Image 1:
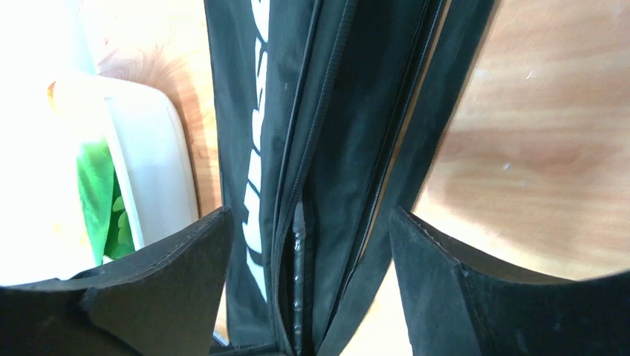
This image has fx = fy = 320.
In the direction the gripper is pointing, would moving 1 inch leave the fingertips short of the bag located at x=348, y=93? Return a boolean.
True

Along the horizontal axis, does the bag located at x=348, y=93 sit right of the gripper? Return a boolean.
True

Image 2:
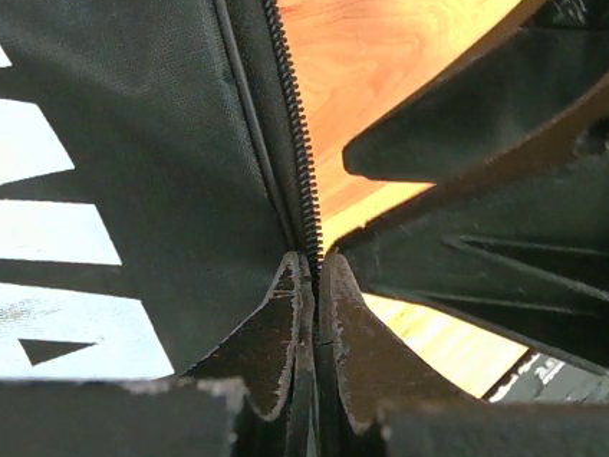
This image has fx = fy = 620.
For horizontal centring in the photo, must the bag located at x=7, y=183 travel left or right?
Right.

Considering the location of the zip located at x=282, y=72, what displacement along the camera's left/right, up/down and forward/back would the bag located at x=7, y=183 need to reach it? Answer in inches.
2.9 inches to the right / 1.0 inches up / 0.9 inches back.

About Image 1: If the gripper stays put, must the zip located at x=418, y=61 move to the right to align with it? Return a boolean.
False

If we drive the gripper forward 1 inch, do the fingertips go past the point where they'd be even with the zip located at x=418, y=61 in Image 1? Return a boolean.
False

